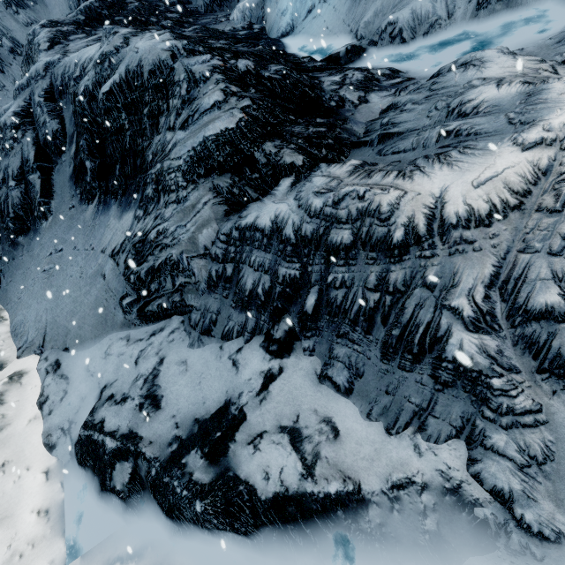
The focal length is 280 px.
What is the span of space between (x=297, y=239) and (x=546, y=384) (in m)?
2.83

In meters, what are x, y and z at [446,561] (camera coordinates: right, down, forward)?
(1.51, 2.57, 2.61)

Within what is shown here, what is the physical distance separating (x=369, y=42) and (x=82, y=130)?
25.1 feet

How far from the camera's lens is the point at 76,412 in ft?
16.1

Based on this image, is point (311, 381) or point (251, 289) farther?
point (251, 289)

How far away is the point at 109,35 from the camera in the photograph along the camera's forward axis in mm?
6816

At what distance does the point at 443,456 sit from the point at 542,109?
373 centimetres

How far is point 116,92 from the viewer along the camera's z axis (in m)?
5.79

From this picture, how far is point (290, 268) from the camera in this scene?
372cm

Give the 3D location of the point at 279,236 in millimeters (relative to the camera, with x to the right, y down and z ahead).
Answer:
(-41, -620, 3777)

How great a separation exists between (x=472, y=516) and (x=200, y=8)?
2057 cm

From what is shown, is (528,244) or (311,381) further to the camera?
(311,381)

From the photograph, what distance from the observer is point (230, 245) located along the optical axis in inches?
169

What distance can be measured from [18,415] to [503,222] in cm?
786

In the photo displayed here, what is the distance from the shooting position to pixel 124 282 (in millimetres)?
5383

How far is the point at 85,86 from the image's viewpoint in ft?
21.2

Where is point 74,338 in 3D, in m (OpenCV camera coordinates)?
(-4.22, 1.14, 5.73)

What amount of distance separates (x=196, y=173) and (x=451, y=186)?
12.5 ft

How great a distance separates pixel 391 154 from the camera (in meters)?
4.18

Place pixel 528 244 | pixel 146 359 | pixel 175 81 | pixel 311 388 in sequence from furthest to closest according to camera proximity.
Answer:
1. pixel 175 81
2. pixel 146 359
3. pixel 311 388
4. pixel 528 244

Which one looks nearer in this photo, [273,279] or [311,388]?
[311,388]

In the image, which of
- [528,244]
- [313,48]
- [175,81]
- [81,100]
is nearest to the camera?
[528,244]

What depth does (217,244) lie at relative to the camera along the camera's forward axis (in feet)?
14.6
